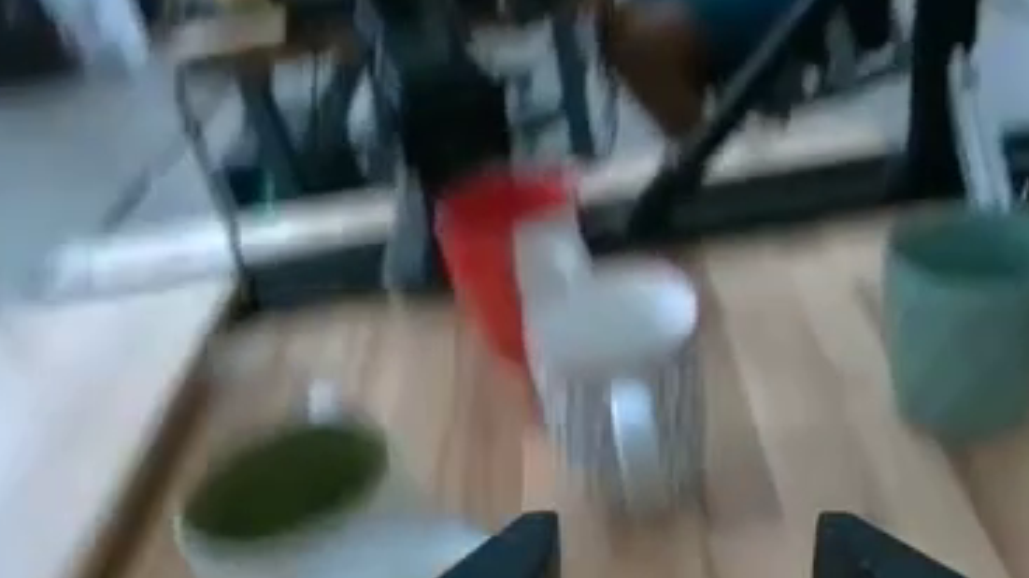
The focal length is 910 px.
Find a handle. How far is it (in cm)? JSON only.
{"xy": [632, 399], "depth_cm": 38.6}
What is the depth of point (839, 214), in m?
0.687
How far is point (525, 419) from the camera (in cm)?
54.4
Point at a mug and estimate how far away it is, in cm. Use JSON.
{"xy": [988, 301], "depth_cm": 41.0}
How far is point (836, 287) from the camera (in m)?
0.613
